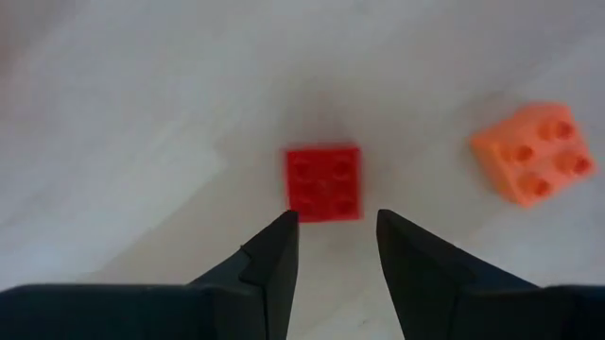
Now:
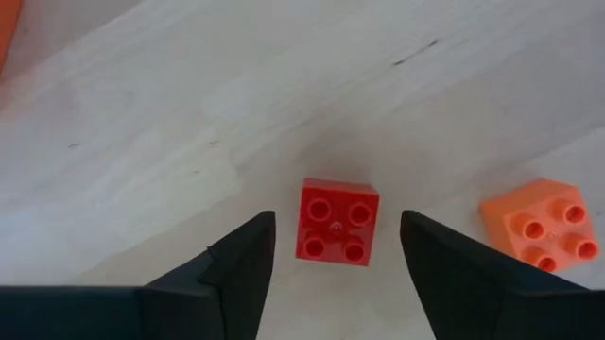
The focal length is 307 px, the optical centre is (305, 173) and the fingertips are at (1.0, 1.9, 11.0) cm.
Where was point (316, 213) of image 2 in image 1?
[299, 175]
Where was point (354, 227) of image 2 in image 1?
[340, 182]
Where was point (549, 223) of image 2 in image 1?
[540, 145]
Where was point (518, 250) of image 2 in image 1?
[512, 179]
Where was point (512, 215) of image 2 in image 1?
[502, 145]
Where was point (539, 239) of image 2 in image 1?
[531, 163]
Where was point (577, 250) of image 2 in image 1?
[571, 167]
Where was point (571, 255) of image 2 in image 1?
[566, 173]
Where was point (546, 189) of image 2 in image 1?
[534, 112]
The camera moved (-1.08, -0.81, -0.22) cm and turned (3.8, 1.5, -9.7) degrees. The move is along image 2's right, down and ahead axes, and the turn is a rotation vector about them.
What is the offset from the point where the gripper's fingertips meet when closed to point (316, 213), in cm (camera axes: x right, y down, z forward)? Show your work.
In image 1: (299, 175)
Lens distortion: small
With the camera's turn undone = (299, 175) rotated by (-3.8, -1.5, 9.7) degrees = (289, 194)
Parallax in x = 289 − 316 = -27 px
Pixels from centre = 289 − 305 = -16 px
Depth = (focal length × move right − pixels from centre × move ahead) / parallax = (307 × (-1.08) − (-16) × (-0.22)) / (-27) = (-331.56 − 3.52) / (-27) = -335.08 / (-27) = 12.4 cm
Right of the camera = (x − centre x) × depth / focal length = (316 − 305) × 12.4 / 307 = 0.4 cm
Down from the camera = (y − centre y) × depth / focal length = (213 − 173) × 12.4 / 307 = 1.6 cm
Offset = (right, down, depth) − fingertips = (0.4, 1.6, 12.4) − (1.0, 1.9, 11.0) = (-0.6, -0.3, 1.4) cm
If I closed now, would that point be between the fingertips? maybe
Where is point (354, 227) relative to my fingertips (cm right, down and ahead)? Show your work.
In image 1: (340, 182)
Lens distortion: small
With the camera's turn undone = (340, 182) rotated by (-3.8, -1.5, 9.7) degrees = (328, 207)
Parallax in x = 328 − 354 = -26 px
Pixels from centre = 328 − 305 = 23 px
Depth = (focal length × move right − pixels from centre × move ahead) / parallax = (307 × (-1.08) − 23 × (-0.22)) / (-26) = (-331.56 − (-5.06)) / (-26) = -326.5 / (-26) = 12.6 cm
Right of the camera = (x − centre x) × depth / focal length = (354 − 305) × 12.6 / 307 = 2.0 cm
Down from the camera = (y − centre y) × depth / focal length = (227 − 173) × 12.6 / 307 = 2.2 cm
Offset = (right, down, depth) − fingertips = (2.0, 2.2, 12.6) − (1.0, 1.9, 11.0) = (1.0, 0.3, 1.6) cm
If I closed now, would that point be between the fingertips? maybe
